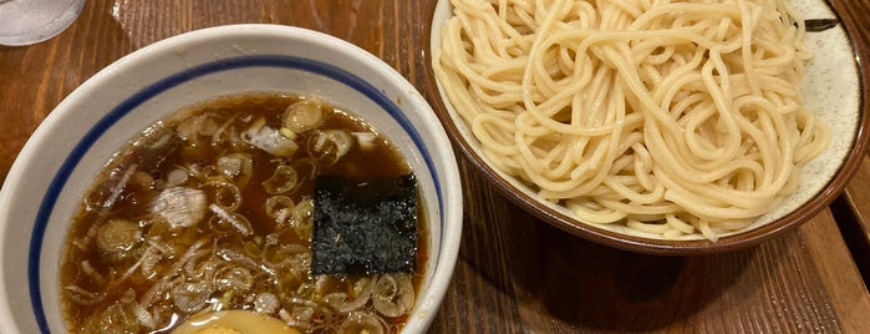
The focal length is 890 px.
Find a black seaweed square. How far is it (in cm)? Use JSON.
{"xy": [365, 226], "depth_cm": 37.6}
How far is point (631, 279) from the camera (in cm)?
41.7
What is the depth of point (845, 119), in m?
0.414
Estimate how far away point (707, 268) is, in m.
0.424
